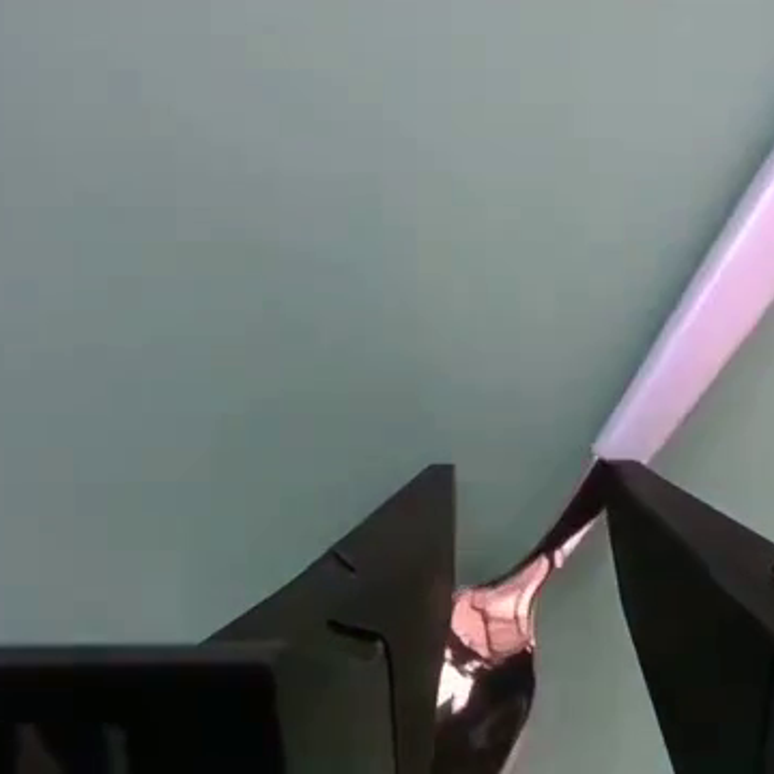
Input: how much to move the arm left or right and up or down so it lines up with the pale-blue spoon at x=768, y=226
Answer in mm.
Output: Jog 36 mm to the right and 40 mm up.
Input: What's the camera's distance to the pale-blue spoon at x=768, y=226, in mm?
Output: The camera is 117 mm from the pale-blue spoon at x=768, y=226.
